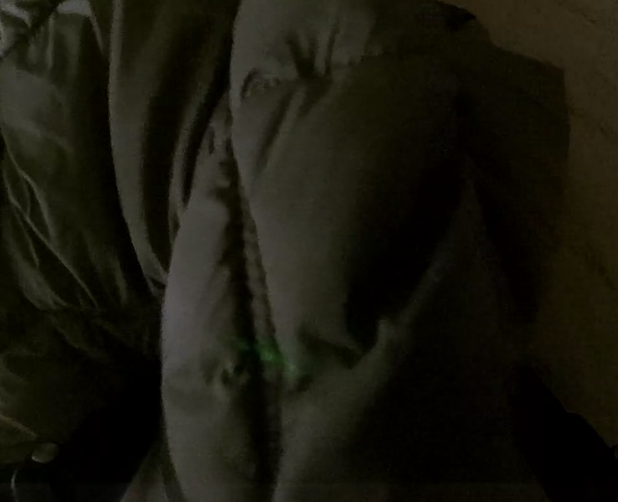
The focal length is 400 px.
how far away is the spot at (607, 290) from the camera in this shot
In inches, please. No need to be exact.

Roughly 3 in

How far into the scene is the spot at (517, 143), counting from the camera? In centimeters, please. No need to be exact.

Roughly 10 cm

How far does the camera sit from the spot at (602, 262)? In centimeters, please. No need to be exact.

Roughly 8 cm

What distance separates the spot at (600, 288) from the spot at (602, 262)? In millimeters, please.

Roughly 7 mm

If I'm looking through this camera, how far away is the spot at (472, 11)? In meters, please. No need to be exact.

Roughly 0.11 m

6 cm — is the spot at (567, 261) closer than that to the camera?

No

